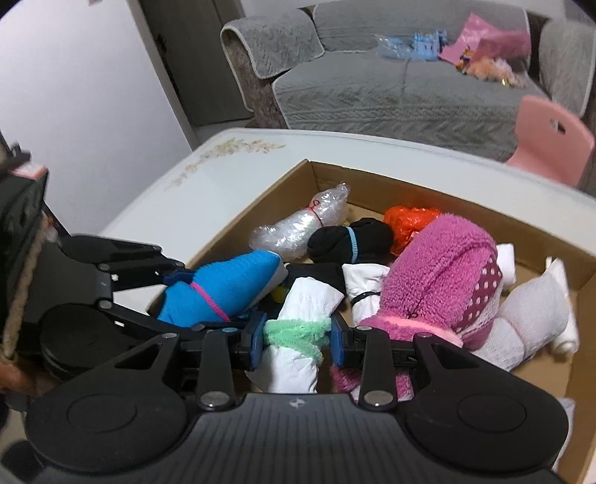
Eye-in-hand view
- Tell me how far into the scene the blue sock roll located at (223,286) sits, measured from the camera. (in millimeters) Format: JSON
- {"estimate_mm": 168}
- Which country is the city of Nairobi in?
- Kenya
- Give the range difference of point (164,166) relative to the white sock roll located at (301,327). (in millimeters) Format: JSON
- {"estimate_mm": 1213}
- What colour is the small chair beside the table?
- The small chair is pink.
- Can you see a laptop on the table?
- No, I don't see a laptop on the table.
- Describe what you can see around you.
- I'm looking at an open cardboard box on a white table, filled with rolled and bundled fabric items in several colours. My black gripper is in the foreground, holding one of the bundles. Behind the table there is a sofa with a grey cover and a few things lying on it.
